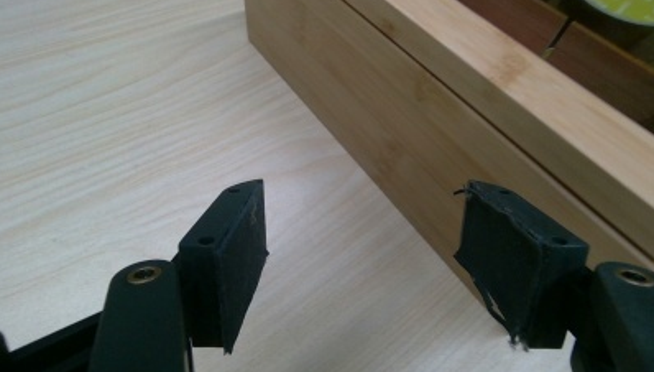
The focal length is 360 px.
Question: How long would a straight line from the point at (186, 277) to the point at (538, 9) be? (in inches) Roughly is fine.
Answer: 7 inches

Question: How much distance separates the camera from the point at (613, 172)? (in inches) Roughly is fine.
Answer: 3 inches

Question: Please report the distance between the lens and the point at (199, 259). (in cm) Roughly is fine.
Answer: 7 centimeters

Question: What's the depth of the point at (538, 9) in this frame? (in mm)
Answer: 155 millimeters

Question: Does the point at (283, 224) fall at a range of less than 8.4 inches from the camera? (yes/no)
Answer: yes

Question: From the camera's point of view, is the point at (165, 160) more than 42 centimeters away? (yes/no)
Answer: no

